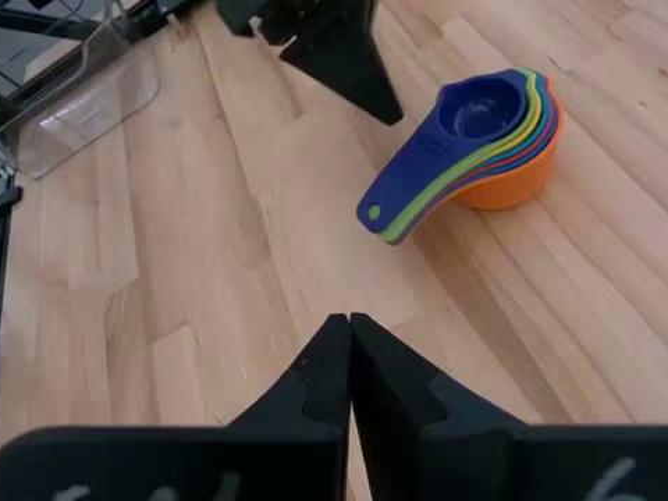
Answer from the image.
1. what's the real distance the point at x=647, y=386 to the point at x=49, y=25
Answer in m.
0.781 metres
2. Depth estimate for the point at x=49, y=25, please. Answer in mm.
615 millimetres
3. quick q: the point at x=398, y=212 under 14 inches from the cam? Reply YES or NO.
YES
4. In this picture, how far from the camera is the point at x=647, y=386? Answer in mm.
257 millimetres
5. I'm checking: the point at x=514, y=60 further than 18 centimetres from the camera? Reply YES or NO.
YES
